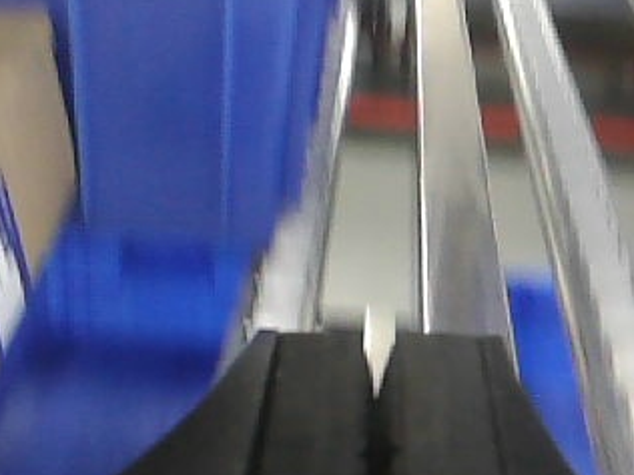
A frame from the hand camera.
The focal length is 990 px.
nearer the camera, the spot at pixel [428, 211] or the spot at pixel [279, 405]: spot at pixel [279, 405]
the spot at pixel [131, 469] depth (from camera) (inches): 3.4
the spot at pixel [422, 239] depth from viewpoint (inches): 20.1
proximity winner the spot at pixel [165, 153] vs the spot at pixel [566, 297]: spot at pixel [165, 153]
real distance the spot at pixel [253, 229] to the spot at pixel [131, 469] (inches): 14.9
